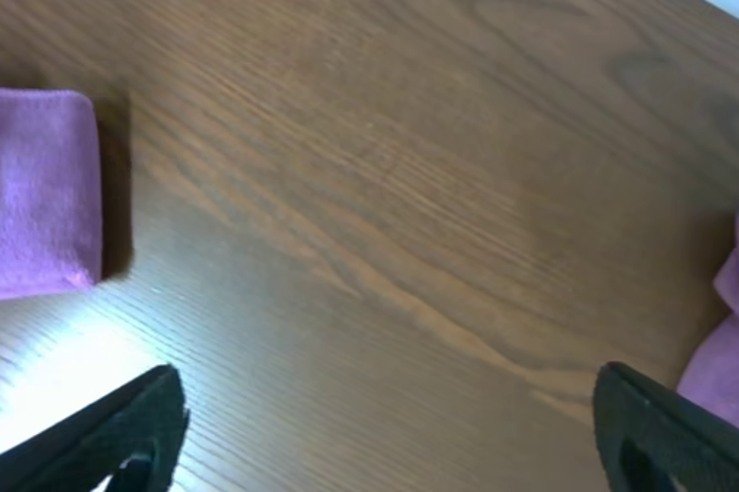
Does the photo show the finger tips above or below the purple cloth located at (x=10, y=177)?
Below.
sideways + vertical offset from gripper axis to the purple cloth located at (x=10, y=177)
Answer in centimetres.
Left by 23.4 cm and down by 2.1 cm.
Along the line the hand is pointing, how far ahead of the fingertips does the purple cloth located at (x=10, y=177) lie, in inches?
Roughly 8.1 in.
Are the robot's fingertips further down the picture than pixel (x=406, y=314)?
Yes.
